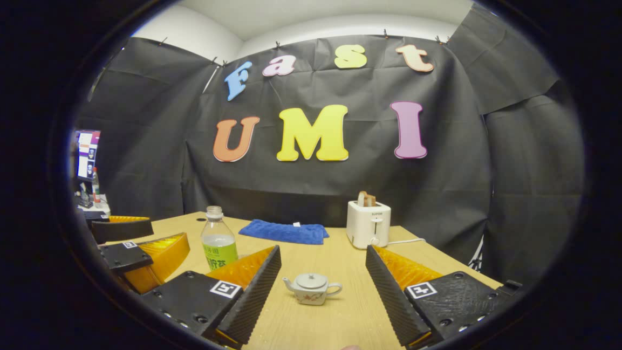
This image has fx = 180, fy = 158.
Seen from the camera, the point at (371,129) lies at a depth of 31 inches.
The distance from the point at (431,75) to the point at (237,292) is 47 inches.
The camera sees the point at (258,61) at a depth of 44 inches.
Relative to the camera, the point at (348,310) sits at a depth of 9 inches.
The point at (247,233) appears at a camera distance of 26 inches.
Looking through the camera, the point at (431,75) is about 27 inches away.
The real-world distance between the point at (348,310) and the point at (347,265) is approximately 8 inches.
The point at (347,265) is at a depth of 17 inches.
